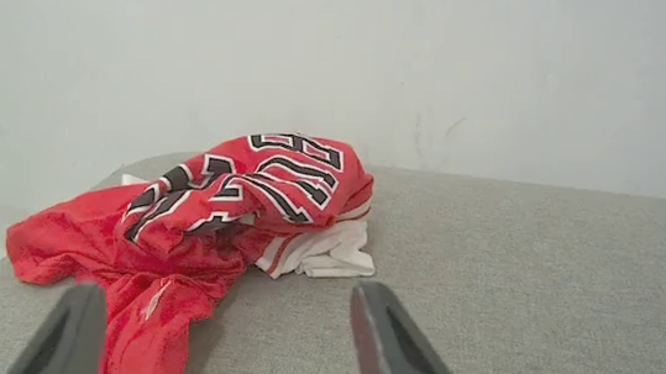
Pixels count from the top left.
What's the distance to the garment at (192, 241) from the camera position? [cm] About 32.8 cm from the camera.
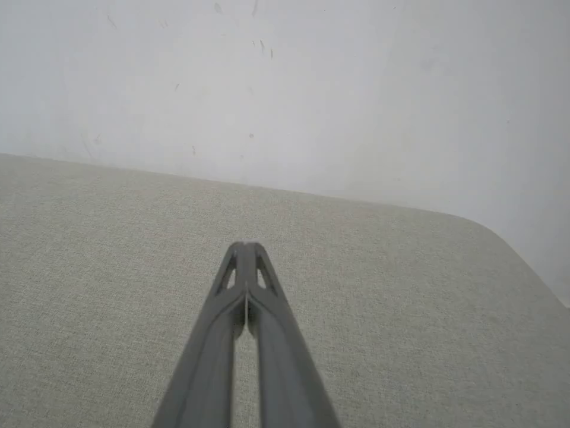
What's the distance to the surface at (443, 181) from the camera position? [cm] About 64.2 cm from the camera.
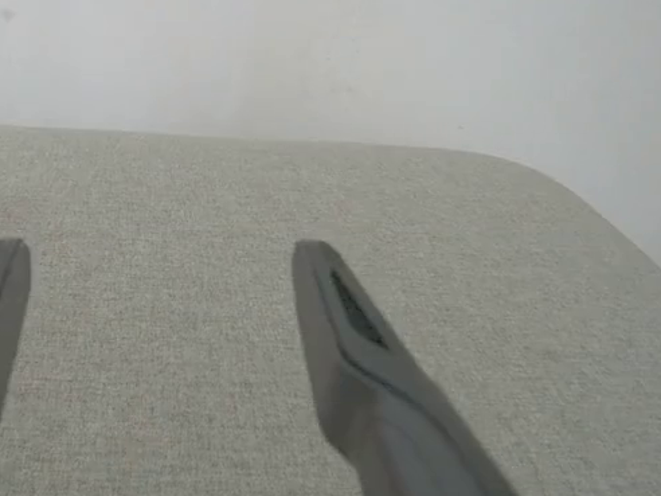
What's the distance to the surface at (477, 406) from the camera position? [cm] About 29.6 cm from the camera.
